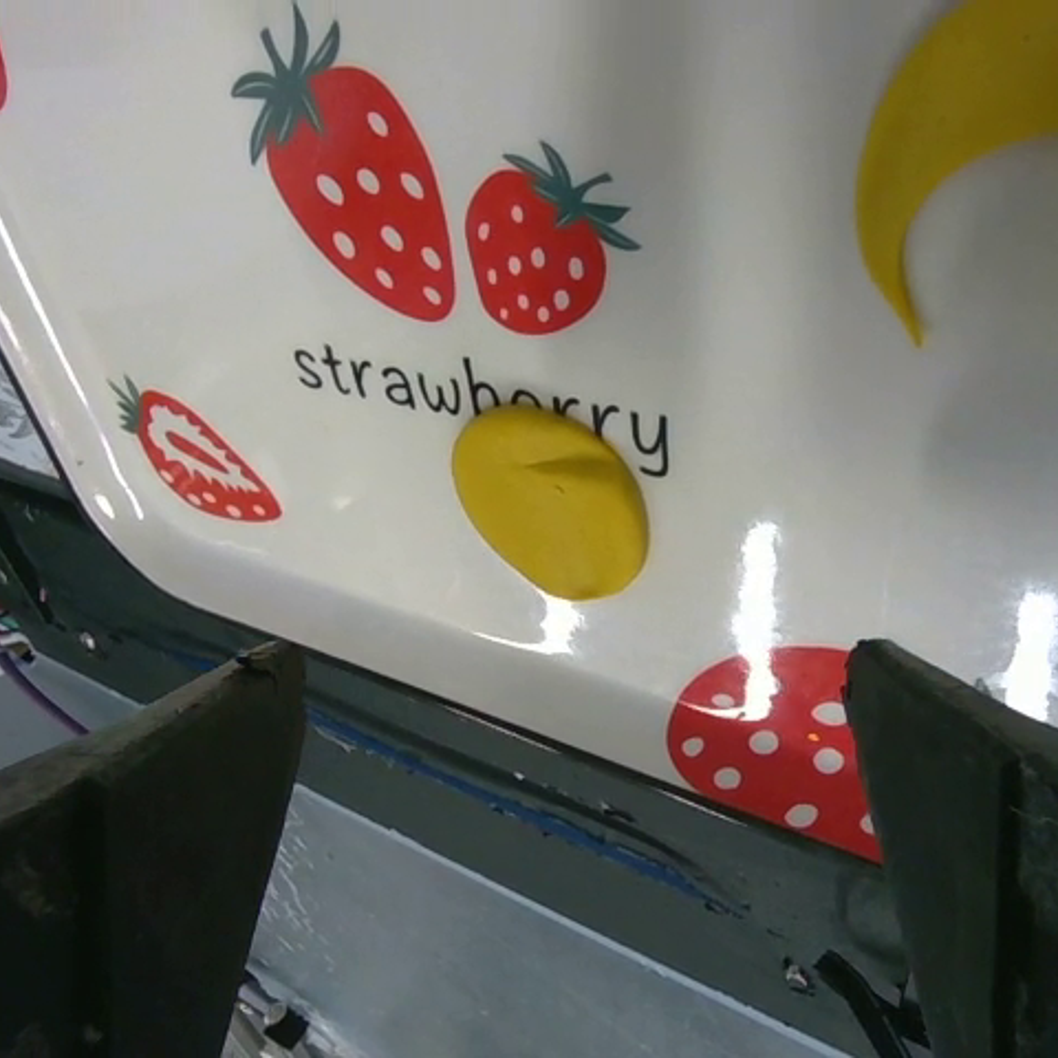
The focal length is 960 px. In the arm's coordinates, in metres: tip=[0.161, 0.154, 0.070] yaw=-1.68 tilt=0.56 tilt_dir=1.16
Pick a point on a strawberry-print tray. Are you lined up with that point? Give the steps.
Strawberry-print tray: at (347, 225)
Where the gripper would land: (740, 448)
Error right in the picture: about -0.096 m
Error up in the picture: about 0.027 m
Picture right, in the arm's axes = (cos(yaw), sin(yaw)) = (cos(-1.68), sin(-1.68)) = (-0.109, -0.994)
Picture up, in the arm's axes = (-sin(yaw), cos(yaw)) = (0.994, -0.109)
Move = error right * picture right + error up * picture up = -0.096 * (-0.109, -0.994) + 0.027 * (0.994, -0.109) = (0.037, 0.092) m
Target = tip + move = (0.161, 0.154) + (0.037, 0.092) = (0.198, 0.246) m
Distance to move = sqrt(0.037^2 + 0.092^2) = 0.099 m
Lined up (within 0.02 m)? 0.099 >= 0.02, so no
